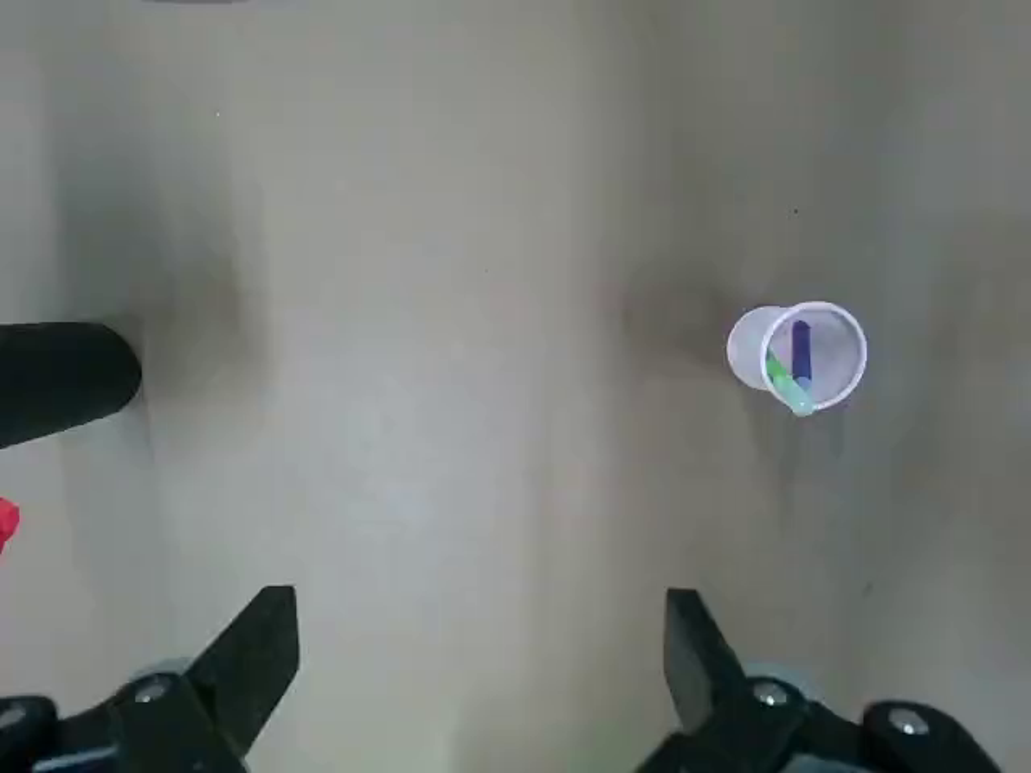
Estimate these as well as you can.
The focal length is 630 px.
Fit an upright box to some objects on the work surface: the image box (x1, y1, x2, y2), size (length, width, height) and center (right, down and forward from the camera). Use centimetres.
1. white plastic cup: [727, 301, 867, 411], [9.9, 8.8, 8.8], [24.8, -3.4, 56.8] cm

